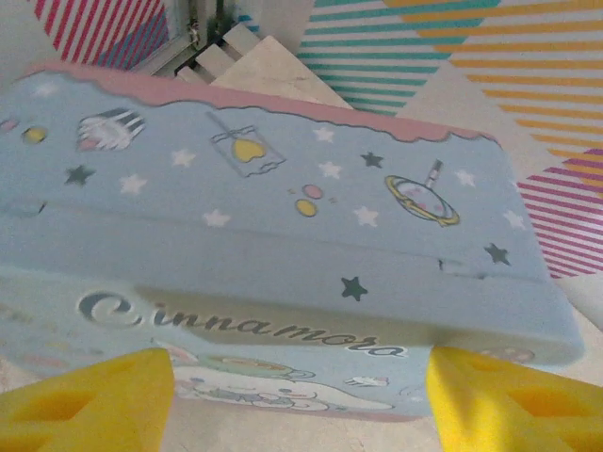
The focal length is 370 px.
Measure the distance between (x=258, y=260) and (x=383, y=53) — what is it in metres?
0.21

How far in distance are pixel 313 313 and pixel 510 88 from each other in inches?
7.57

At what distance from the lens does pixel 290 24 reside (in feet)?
0.87

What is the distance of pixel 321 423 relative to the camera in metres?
0.22

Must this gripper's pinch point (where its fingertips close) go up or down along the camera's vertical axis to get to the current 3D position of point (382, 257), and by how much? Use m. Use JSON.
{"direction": "up", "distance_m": 0.028}

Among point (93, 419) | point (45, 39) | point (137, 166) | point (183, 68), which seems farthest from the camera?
point (183, 68)

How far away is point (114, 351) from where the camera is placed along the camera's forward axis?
0.10 m

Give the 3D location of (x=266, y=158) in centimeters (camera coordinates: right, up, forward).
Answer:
(-0.8, 1.8, 9.5)

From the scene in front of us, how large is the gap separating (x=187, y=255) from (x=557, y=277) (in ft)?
0.99

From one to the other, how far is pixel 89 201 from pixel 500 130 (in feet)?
0.74

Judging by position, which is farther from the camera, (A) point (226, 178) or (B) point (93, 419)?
(A) point (226, 178)

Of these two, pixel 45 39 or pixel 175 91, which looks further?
pixel 45 39

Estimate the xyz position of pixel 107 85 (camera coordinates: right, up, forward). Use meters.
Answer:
(-0.053, 0.040, 0.103)

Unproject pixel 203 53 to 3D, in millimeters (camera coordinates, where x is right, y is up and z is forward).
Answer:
(-70, 132, 278)

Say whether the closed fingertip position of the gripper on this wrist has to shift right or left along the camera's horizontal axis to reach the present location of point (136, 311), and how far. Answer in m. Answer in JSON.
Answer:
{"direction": "left", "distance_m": 0.036}

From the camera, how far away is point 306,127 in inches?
4.19

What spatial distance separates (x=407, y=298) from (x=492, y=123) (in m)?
0.19

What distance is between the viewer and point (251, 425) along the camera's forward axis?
0.696ft

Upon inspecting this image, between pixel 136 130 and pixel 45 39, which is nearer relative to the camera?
pixel 136 130

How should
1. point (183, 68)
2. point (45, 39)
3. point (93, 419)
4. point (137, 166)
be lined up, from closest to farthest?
point (93, 419) < point (137, 166) < point (45, 39) < point (183, 68)

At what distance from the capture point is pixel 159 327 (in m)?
0.09

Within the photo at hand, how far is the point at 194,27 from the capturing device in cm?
29.0

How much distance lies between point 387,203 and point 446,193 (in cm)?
1.9

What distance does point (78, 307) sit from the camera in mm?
80

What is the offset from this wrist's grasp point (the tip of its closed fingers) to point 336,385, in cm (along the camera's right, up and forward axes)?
(1.2, -1.5, 2.3)

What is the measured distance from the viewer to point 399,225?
90 millimetres

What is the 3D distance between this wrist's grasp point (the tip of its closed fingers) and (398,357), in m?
0.03
